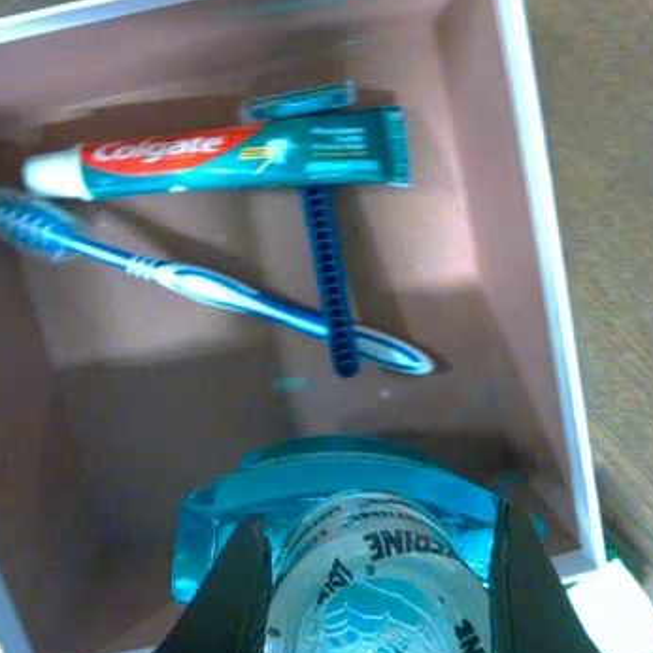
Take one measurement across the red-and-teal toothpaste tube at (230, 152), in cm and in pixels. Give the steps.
True size: about 14.7 cm
Endpoints: (24, 163), (407, 144)
Apparent size = sqrt((407 - 24)^2 + (163 - 144)^2) = 383 px
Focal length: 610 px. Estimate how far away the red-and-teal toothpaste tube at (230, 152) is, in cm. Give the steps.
Distance = focal length * true size / apparent size = 610 * 14.7 / 383 = 23.4 cm
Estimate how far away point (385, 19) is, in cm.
23.3
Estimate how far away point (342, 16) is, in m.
0.226
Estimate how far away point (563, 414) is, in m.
0.193
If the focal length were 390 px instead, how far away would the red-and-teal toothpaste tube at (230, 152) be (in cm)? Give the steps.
Distance = focal length * true size / apparent size = 390 * 14.7 / 383 = 15.0 cm
